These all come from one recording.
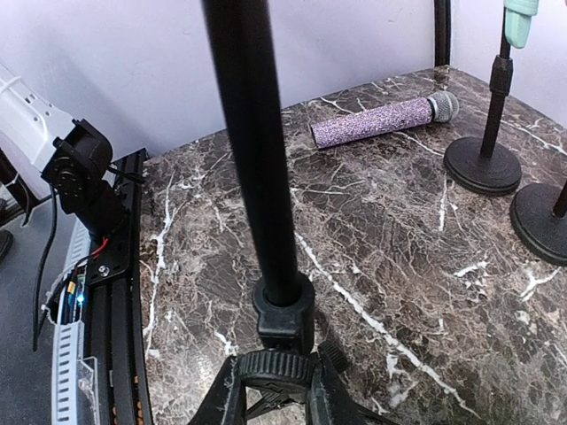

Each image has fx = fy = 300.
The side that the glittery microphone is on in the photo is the right.
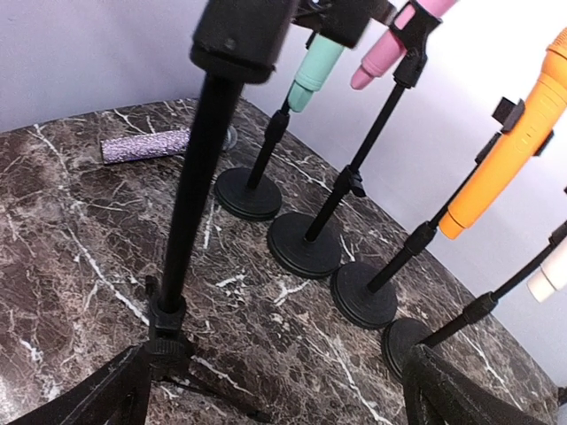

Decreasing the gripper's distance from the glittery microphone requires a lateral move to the left.
